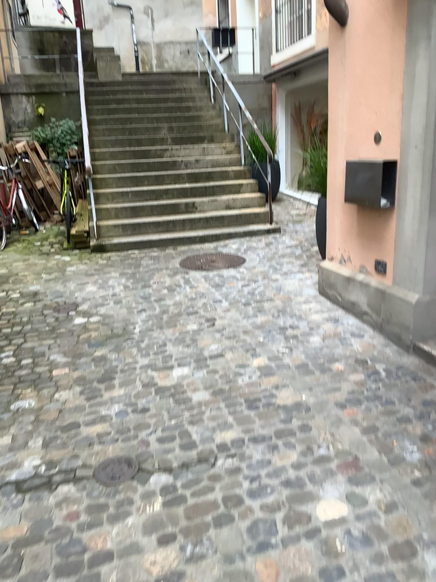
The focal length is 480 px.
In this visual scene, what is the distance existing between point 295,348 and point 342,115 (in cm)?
164

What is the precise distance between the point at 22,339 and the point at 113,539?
81.0 inches

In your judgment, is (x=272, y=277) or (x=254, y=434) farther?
(x=272, y=277)

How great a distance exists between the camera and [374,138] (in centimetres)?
307

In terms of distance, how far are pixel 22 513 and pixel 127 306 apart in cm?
220

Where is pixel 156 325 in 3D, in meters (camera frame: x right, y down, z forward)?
(-0.45, 0.30, 3.60)

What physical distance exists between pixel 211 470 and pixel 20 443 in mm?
968

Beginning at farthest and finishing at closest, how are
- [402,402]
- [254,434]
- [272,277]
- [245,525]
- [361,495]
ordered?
1. [272,277]
2. [402,402]
3. [254,434]
4. [361,495]
5. [245,525]

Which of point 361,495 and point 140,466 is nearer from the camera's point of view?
point 361,495

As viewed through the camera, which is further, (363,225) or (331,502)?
(363,225)

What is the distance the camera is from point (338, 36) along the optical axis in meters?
3.35

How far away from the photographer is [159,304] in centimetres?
400

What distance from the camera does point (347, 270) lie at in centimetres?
356

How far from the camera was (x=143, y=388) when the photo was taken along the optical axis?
2758mm

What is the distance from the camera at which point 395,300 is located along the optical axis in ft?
10.00

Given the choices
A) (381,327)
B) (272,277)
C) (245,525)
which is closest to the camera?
(245,525)

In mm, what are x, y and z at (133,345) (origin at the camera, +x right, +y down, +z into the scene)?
(-565, 414, 3289)

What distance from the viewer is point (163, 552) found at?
5.62 feet

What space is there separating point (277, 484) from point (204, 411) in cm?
62

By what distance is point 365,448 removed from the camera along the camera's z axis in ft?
7.18

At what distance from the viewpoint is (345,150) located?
133 inches

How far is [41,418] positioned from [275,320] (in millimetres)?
1753

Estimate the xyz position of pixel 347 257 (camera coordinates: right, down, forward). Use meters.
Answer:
(0.97, -0.21, 3.59)
